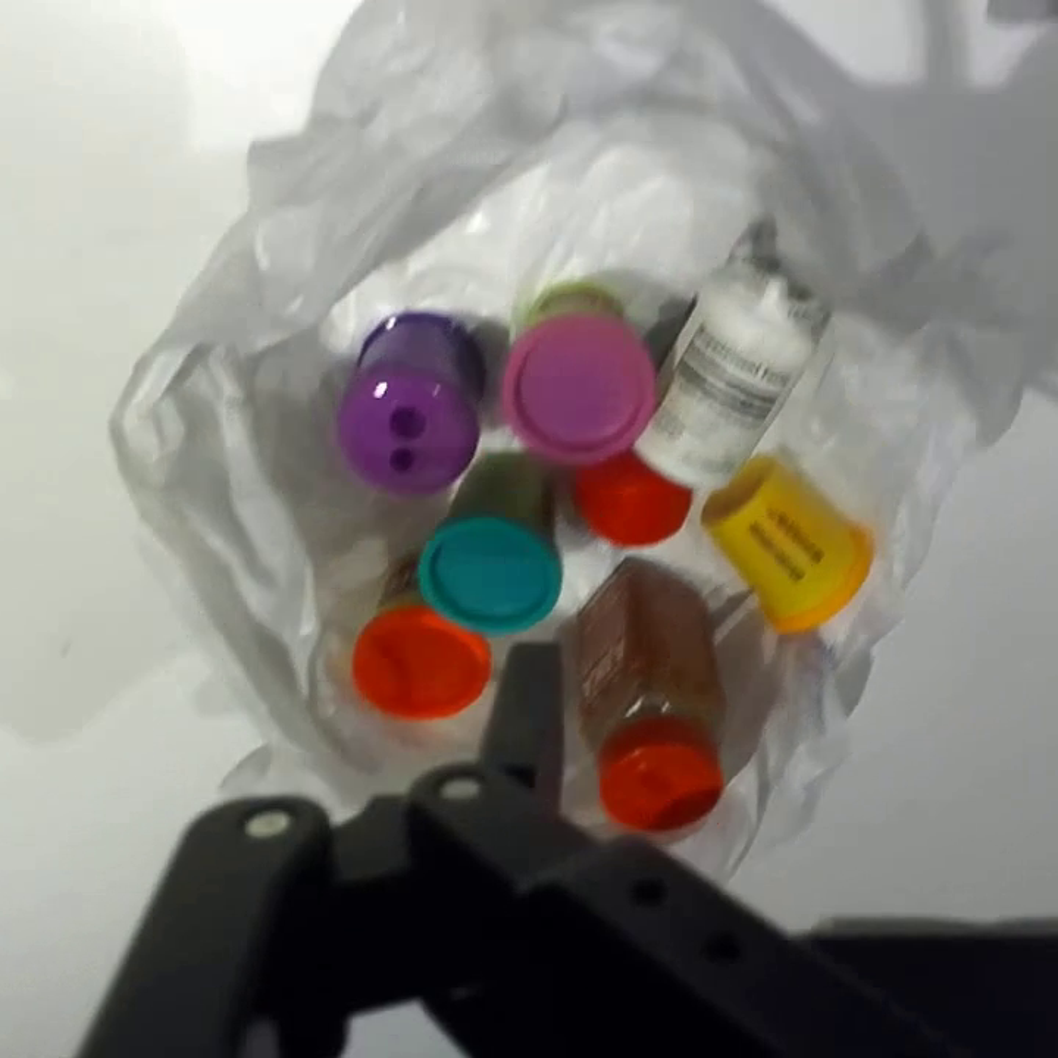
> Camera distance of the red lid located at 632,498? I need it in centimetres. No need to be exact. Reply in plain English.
The camera is separated from the red lid located at 632,498 by 39 centimetres.
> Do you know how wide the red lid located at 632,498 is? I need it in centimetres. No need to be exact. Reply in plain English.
The real-world width of the red lid located at 632,498 is close to 4 centimetres.
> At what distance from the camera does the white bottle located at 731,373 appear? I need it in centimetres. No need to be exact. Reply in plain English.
The camera sees the white bottle located at 731,373 at a depth of 36 centimetres.
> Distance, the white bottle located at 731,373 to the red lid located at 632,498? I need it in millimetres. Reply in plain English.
As the crow flies, the white bottle located at 731,373 to the red lid located at 632,498 is 62 millimetres.
